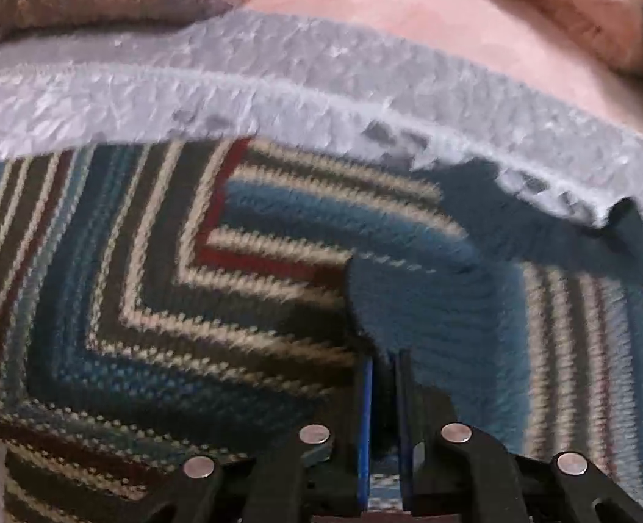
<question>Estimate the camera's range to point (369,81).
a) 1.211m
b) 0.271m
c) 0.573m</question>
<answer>b) 0.271m</answer>
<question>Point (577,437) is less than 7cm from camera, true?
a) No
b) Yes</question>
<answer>a) No</answer>
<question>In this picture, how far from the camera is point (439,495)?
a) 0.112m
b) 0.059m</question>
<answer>b) 0.059m</answer>
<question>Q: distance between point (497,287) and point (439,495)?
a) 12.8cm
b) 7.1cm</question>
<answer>a) 12.8cm</answer>
